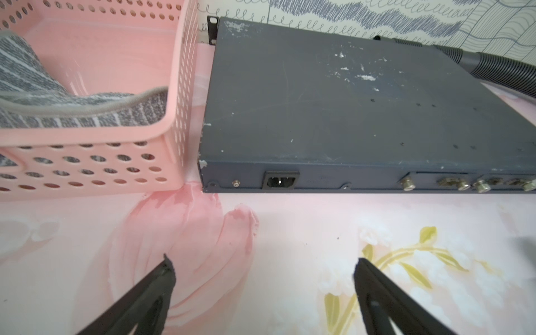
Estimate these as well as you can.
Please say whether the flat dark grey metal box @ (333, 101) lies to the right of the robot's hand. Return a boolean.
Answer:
true
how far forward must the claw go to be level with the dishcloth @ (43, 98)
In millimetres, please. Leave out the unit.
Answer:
126
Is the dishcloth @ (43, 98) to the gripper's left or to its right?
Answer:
left
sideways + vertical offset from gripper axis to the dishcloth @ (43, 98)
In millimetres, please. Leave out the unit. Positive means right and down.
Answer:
-214, -59
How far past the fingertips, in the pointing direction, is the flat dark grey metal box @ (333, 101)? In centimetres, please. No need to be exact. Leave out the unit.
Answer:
17
